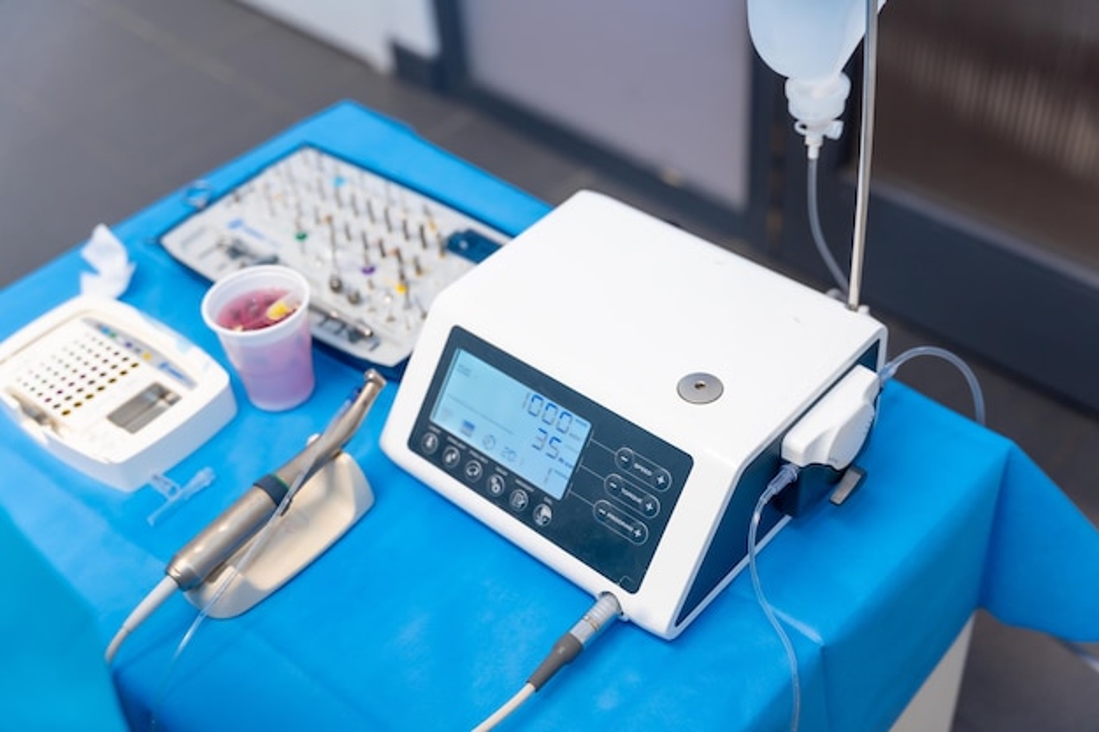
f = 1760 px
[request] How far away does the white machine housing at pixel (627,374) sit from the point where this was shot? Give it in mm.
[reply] 939 mm.
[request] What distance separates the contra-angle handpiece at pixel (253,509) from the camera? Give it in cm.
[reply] 95.3 cm.
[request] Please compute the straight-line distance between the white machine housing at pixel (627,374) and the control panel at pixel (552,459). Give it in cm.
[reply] 6.4 cm.
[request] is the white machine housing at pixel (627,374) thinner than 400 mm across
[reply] Yep.
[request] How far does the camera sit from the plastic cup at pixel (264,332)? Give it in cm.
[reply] 101.7 cm.
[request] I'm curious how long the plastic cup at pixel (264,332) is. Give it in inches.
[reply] 3.4 in.
